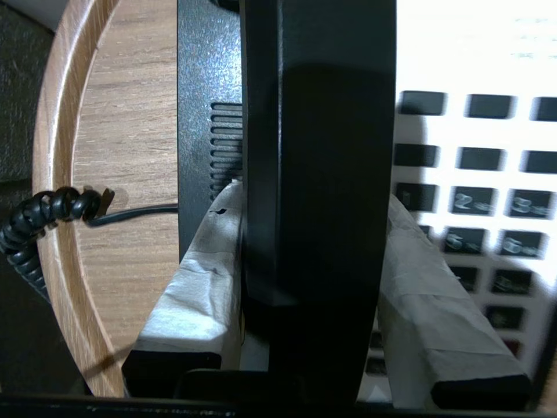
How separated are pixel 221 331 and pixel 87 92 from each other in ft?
0.489

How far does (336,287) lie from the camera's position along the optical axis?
104mm

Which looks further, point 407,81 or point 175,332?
point 407,81

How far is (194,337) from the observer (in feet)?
0.262

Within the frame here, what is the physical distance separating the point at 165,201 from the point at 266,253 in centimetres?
9.7

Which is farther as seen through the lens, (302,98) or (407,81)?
(407,81)

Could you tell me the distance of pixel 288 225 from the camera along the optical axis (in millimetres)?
99

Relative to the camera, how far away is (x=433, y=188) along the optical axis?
0.147 m

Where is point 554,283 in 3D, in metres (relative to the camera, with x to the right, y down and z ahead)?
(0.111, 0.030, 0.152)

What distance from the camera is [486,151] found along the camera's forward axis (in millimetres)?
143

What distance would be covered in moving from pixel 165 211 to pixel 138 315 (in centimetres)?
5.8

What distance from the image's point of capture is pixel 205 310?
86 mm

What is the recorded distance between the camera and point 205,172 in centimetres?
16.5

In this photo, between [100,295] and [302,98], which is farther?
[100,295]

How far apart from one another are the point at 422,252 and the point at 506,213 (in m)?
0.065

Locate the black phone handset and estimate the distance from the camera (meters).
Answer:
(315, 146), 0.097 meters

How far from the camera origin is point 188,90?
0.161 metres

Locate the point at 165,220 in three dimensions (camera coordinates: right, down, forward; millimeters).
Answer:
(-56, 6, 186)
